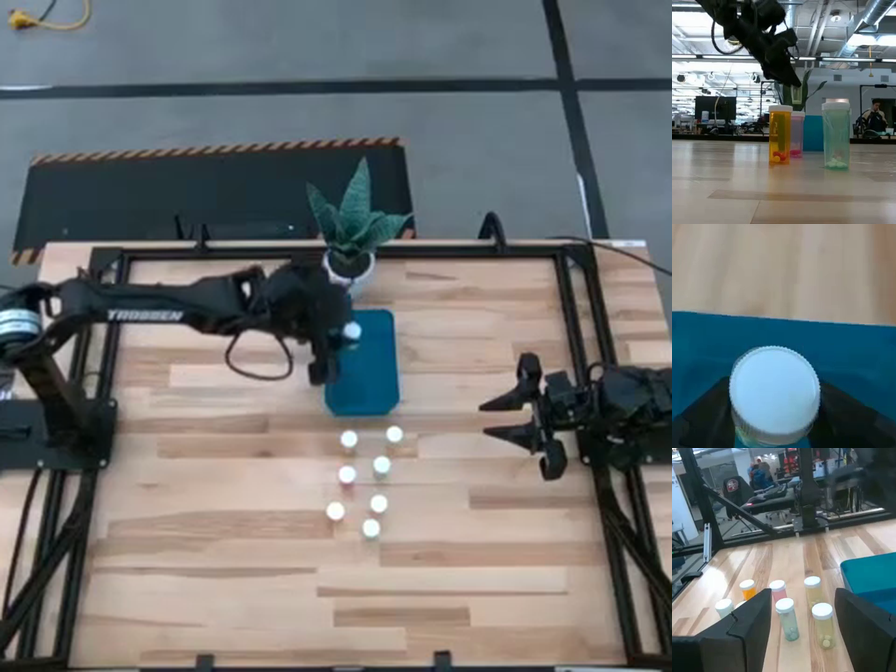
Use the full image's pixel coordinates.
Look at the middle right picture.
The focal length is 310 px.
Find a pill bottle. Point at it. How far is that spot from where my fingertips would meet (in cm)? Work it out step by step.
Where the fingertips would meet: pixel (773, 390), depth ≈ 11.0 cm
Pill bottle: pixel (773, 394), depth ≈ 8.7 cm
Forward = object depth - fingertip depth = 8.7 - 11.0 = -2.3 cm
Right of the fingertips ≈ -0.2 cm
Down from the fingertips ≈ -0.3 cm
Total distance = sqrt(forward^2 + right^2 + down^2) = sqrt((-2.3)^2 + (-0.2)^2 + (-0.3)^2) = 2.3 cm
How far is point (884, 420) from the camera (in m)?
0.072
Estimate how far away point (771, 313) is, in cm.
28.3
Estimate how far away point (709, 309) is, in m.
0.289
